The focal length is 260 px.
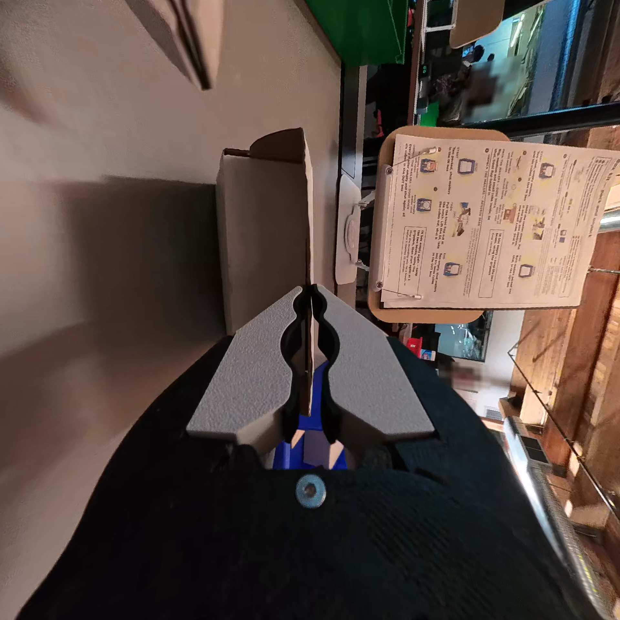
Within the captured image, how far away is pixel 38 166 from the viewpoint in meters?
0.134

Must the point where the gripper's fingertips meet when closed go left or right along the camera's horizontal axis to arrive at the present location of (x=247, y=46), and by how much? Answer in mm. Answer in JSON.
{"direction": "left", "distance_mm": 62}

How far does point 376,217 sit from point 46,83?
42.0cm

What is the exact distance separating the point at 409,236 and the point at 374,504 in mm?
484

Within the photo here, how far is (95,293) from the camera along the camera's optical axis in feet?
0.537

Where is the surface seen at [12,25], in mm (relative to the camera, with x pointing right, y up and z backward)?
(-139, 133, -122)

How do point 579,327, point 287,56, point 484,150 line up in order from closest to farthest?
point 287,56 → point 484,150 → point 579,327

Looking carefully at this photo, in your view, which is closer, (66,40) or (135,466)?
(135,466)

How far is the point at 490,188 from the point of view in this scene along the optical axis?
0.460 meters

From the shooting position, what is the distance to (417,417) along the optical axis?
68mm

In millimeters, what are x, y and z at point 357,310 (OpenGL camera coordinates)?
(507, -5, -2750)

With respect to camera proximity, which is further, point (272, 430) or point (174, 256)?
point (174, 256)

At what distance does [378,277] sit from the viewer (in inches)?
18.54

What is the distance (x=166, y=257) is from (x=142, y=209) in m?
0.037

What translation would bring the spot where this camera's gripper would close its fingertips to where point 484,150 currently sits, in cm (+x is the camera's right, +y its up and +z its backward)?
(30.0, 25.9, -29.4)

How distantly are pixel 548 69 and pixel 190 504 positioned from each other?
309.42 inches

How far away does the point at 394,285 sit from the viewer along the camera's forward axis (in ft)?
1.607

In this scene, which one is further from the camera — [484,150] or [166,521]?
[484,150]

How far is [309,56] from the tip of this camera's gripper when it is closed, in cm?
40.4

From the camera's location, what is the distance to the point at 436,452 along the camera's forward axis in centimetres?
6.0

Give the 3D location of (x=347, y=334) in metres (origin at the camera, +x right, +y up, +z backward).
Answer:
(0.014, -0.009, -0.096)

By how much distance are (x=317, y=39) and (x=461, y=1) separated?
1.756m

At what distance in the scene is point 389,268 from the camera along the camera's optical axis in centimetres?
48.1

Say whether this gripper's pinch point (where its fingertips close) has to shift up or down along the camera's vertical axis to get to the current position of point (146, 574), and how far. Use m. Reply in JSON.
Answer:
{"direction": "down", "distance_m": 0.055}

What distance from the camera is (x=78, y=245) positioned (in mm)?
153

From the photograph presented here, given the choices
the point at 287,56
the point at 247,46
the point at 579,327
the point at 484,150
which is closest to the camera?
the point at 247,46

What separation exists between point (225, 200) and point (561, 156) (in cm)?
61.9
